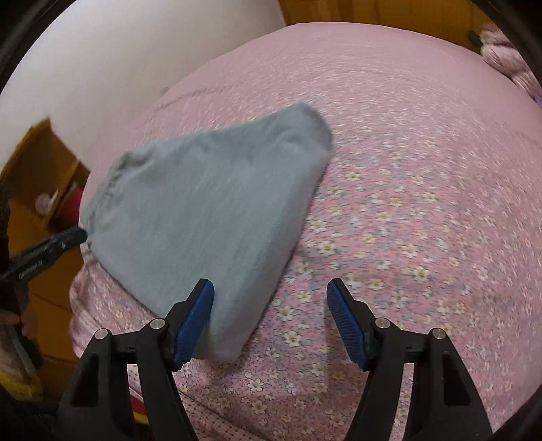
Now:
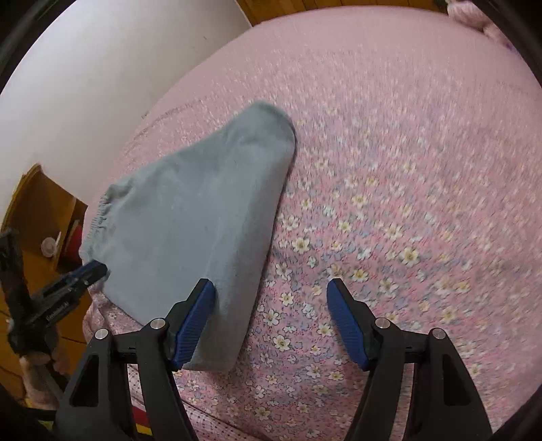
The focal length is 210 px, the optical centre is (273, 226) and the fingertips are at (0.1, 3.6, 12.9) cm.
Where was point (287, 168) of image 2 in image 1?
[320, 173]
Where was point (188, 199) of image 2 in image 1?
[215, 183]
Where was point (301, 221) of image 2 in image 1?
[329, 225]
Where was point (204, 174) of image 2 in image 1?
[236, 161]
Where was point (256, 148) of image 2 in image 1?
[297, 148]
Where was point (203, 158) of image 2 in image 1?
[237, 145]
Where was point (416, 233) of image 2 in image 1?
[429, 255]
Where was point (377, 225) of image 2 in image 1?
[397, 242]
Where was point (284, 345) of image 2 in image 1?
[295, 341]
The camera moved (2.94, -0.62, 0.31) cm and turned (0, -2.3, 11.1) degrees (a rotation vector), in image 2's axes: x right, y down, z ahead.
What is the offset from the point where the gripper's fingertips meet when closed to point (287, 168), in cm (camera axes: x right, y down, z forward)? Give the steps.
In image 1: (320, 173)
Lens distortion: small
Corrected for the turn = (320, 173) rotated by (0, 2.3, -11.1) degrees = (318, 164)
Shift in x = 318 − 287 = 31 px
Pixels from centre = 318 − 273 = 45 px
Depth = (focal length × move right − pixels from centre × move ahead) ÷ shift = (210 × 2.94 − 45 × 0.31) ÷ 31 = (617.4 − 13.95) ÷ 31 = 603.45 ÷ 31 = 19.5 cm
Right of the camera ≈ 1.4 cm
Down from the camera ≈ -5.6 cm
From the fingertips = (right, down, depth) − fingertips = (1.4, -5.6, 19.5) − (0.1, 3.6, 12.9) = (1.3, -9.2, 6.6) cm
Between the fingers? no
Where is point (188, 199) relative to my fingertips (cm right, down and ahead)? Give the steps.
In image 1: (215, 183)
Lens distortion: too large to triangulate
Depth ≈ 20.9 cm
Right of the camera ≈ -9.0 cm
Down from the camera ≈ -2.9 cm
From the fingertips = (right, down, depth) − fingertips = (-9.0, -2.9, 20.9) − (0.1, 3.6, 12.9) = (-9.1, -6.5, 8.0) cm
Between the fingers? no
